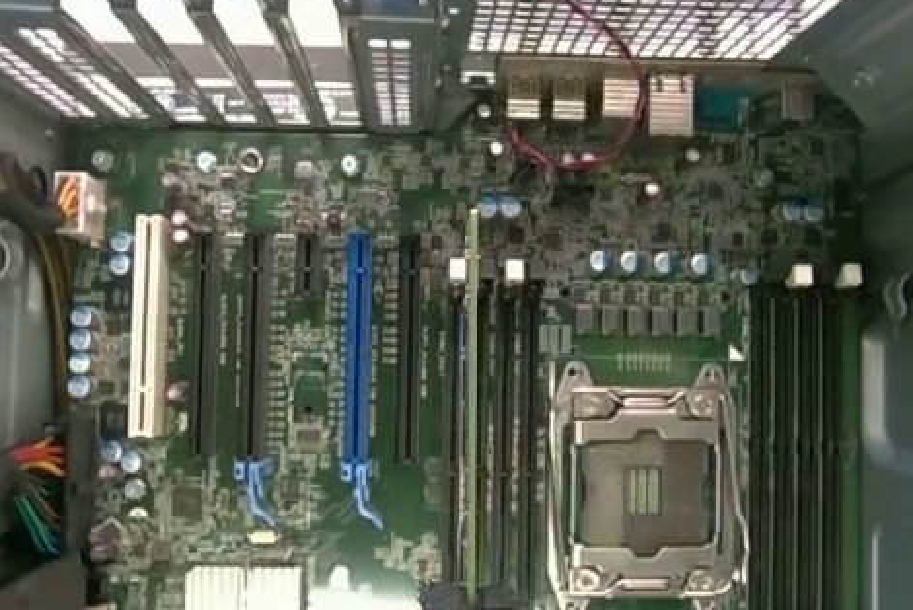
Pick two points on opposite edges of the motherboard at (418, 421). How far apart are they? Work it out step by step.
Actual size ≈ 30.7 cm
Opposite edges: (102, 421), (857, 421)
Size in the image = 857 − 102 = 755 px
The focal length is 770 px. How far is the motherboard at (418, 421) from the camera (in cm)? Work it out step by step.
Distance from the camera = focal length × actual size ÷ size in the image = 770 × 30.7 ÷ 755 = 31.3 cm
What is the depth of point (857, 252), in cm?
31.9
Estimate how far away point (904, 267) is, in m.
0.292
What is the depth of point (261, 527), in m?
0.307
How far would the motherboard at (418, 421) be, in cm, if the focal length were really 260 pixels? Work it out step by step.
Distance from the camera = focal length × actual size ÷ size in the image = 260 × 30.7 ÷ 755 = 10.6 cm
